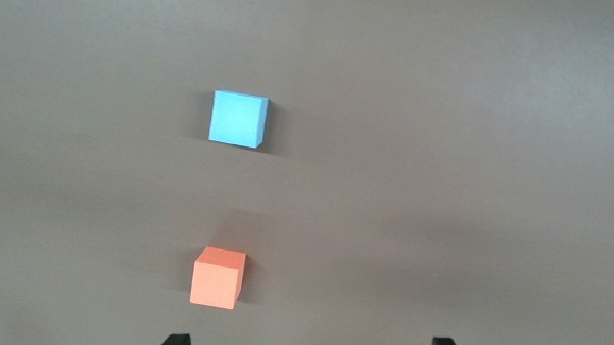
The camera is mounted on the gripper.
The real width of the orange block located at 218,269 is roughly 6.5 centimetres.
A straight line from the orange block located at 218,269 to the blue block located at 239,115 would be 21.3 centimetres long.
